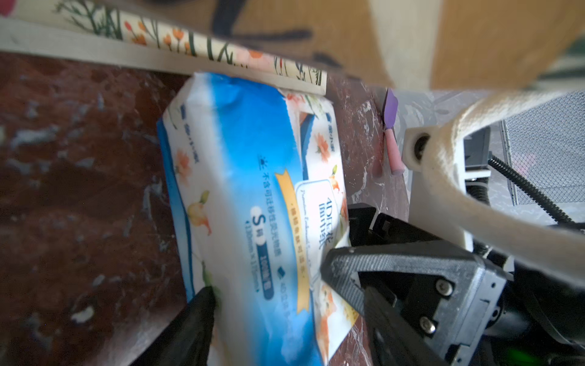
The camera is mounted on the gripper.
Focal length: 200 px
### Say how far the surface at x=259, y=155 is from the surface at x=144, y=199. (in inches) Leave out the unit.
2.8

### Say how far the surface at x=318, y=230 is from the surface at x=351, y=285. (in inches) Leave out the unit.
1.4

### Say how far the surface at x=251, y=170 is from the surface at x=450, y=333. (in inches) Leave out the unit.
5.1

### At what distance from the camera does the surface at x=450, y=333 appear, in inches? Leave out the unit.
4.2

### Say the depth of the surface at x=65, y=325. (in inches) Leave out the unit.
3.2

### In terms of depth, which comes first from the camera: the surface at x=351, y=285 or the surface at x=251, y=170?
surface at x=251, y=170

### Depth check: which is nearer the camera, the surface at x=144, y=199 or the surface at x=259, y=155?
surface at x=259, y=155

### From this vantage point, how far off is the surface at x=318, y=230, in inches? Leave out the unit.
3.9

